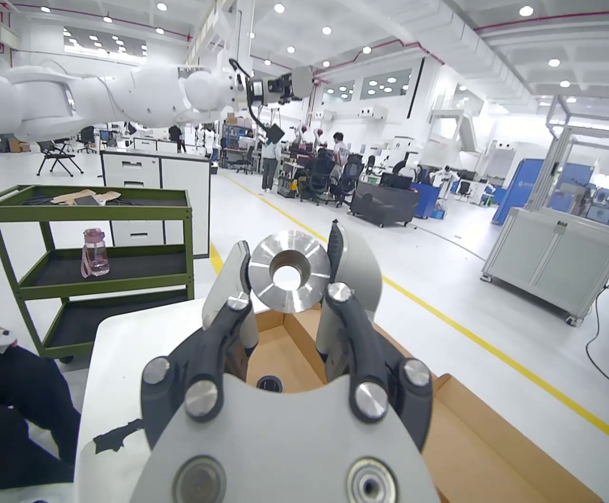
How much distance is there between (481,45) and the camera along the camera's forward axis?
3.514 m

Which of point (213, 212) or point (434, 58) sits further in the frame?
point (434, 58)

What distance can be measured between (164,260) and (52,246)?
1.684 feet

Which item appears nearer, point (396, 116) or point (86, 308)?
point (86, 308)

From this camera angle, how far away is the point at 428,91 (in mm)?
4598

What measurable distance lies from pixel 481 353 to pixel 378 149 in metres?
2.969

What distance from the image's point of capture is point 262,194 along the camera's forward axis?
14.902 feet

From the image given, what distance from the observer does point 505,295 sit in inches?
80.93

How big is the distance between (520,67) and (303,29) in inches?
178.60

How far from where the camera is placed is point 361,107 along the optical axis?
18.970ft

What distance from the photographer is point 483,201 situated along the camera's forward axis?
209.27 inches

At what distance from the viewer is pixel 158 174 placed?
1.591 m

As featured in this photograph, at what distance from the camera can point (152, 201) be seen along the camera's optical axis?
107.5cm

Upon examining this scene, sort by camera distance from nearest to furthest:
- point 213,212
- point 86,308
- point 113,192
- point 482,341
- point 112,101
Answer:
1. point 112,101
2. point 113,192
3. point 86,308
4. point 482,341
5. point 213,212

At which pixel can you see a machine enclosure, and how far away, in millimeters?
[536,257], 1870 millimeters

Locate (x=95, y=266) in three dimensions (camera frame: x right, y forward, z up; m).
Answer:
(-0.901, 0.991, -0.100)

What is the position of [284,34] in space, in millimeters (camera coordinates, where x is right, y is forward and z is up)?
(-270, 5003, 4838)

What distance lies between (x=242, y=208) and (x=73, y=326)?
2.645 metres

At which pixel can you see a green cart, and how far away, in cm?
[104,213], 79.3 cm
